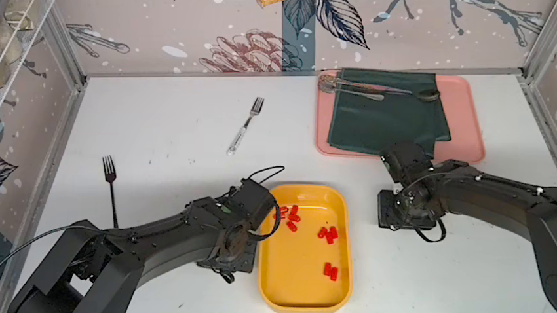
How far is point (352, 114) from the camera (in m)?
1.15
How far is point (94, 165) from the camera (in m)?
1.05
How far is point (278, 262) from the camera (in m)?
0.91
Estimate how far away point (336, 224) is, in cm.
95.6
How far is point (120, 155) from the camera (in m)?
1.07
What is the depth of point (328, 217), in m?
0.96
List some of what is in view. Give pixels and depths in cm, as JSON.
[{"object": "yellow plastic storage box", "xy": [307, 266], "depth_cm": 89.7}, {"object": "silver fork", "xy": [260, 103], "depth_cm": 116.2}, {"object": "dark green cloth napkin", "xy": [360, 122], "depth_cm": 112.8}]
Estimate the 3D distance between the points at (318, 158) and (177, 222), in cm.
52.4
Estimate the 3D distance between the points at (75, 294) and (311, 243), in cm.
52.8
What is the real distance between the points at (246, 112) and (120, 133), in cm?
30.0
